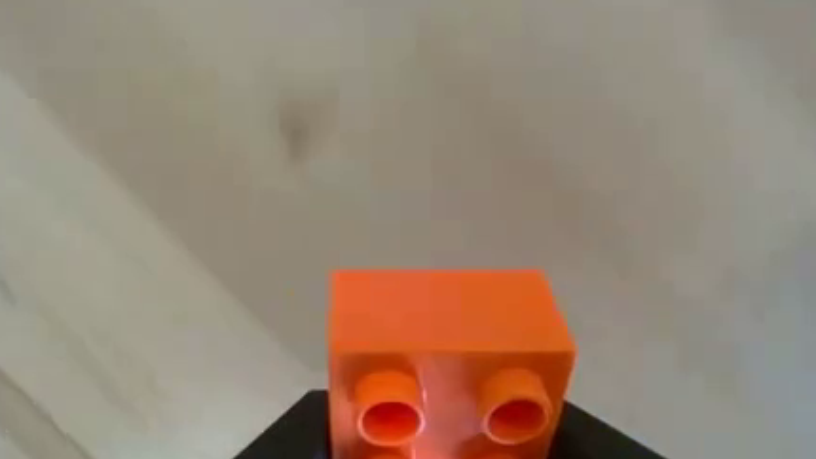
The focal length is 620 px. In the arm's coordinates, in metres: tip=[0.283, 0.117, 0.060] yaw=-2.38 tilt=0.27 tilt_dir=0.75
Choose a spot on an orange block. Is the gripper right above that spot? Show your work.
Orange block: pixel (452, 353)
Where the gripper would land: (431, 423)
Gap right in the image ≈ 0.006 m
Gap up in the image ≈ 0.024 m
Image right, in the arm's axes = (cos(yaw), sin(yaw)) = (cos(-2.38), sin(-2.38)) = (-0.724, -0.690)
Image up, in the arm's axes = (-sin(yaw), cos(yaw)) = (0.690, -0.724)
Move = gap right × image right + gap up × image up = 0.006 × (-0.724, -0.690) + 0.024 × (0.690, -0.724) = (0.012, -0.022) m
Target = tip + move = (0.283, 0.117) + (0.012, -0.022) = (0.295, 0.095) m
Distance to move = √(0.012² + (-0.022)²) = 0.025 m
Lined up (within 0.02 m)? 0.025 ≥ 0.02, so no
